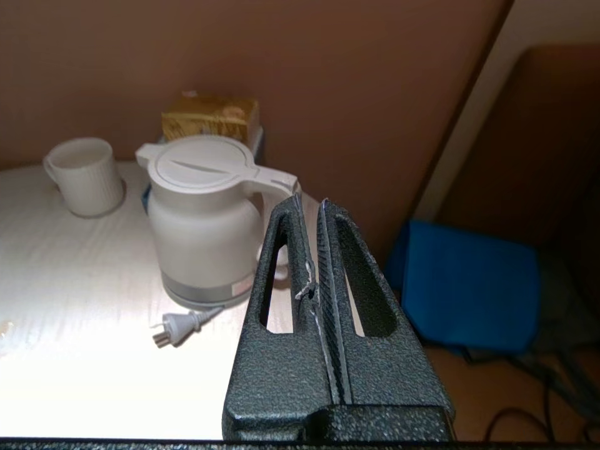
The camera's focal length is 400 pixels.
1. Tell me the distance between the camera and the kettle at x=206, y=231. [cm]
Relative to the camera, the kettle at x=206, y=231 sits at a depth of 41.4 centimetres.
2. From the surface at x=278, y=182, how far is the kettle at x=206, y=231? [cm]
The distance from the surface at x=278, y=182 to the kettle at x=206, y=231 is 9.0 centimetres.
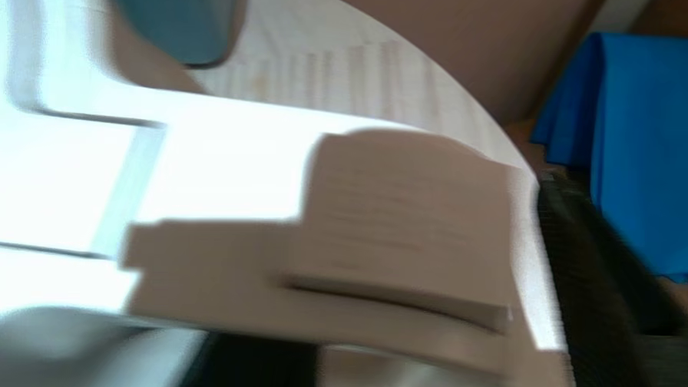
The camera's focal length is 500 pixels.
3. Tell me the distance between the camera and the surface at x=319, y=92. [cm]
Relative to the camera, the surface at x=319, y=92 sits at a depth of 29.4 centimetres.
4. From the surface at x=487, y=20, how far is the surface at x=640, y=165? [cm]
The distance from the surface at x=487, y=20 to the surface at x=640, y=165 is 21.7 centimetres.
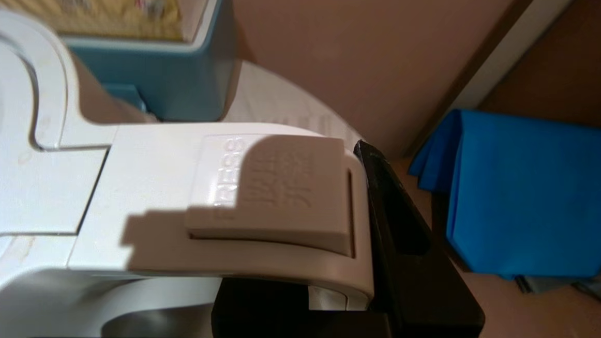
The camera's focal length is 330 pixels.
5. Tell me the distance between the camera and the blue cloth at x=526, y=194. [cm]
Relative to the camera, the blue cloth at x=526, y=194 sits at a depth of 49.6 centimetres.
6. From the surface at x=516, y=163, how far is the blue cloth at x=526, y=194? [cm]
The distance from the surface at x=516, y=163 to the blue cloth at x=526, y=194 is 4.9 centimetres.
